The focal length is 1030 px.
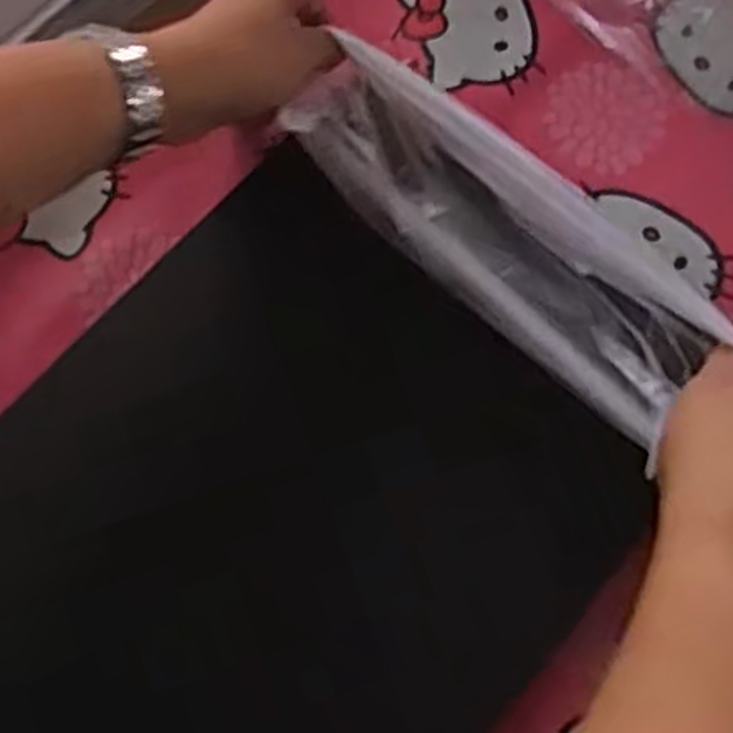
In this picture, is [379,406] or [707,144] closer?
[707,144]

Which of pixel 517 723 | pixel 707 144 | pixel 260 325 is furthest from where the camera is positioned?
pixel 260 325

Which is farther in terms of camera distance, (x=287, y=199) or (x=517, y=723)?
(x=287, y=199)

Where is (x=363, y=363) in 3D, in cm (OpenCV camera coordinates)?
(-0.3, -0.3, 62.1)

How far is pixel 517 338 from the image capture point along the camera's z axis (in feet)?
1.570

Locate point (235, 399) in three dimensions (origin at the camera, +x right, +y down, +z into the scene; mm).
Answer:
(-78, 19, 610)

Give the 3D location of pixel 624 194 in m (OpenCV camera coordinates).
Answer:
(0.131, -0.090, 0.545)

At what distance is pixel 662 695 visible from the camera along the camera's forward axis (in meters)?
0.349

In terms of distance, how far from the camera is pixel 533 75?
56.4 cm

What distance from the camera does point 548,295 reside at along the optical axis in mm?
488

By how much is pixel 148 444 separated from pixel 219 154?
0.582 ft

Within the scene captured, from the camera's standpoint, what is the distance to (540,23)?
22.48 inches

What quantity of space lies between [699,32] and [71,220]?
1.156 ft

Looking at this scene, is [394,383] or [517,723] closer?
[517,723]

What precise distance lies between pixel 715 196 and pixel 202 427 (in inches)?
12.07

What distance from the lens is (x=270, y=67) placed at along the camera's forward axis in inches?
18.70

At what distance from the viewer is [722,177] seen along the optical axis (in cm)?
55.1

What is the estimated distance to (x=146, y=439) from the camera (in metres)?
0.600

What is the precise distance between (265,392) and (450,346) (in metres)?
0.113

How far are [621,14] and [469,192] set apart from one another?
6.43 inches

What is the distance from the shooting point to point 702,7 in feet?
1.878

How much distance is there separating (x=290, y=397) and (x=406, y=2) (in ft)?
0.784

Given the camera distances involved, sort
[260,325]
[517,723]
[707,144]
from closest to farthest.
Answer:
[517,723], [707,144], [260,325]
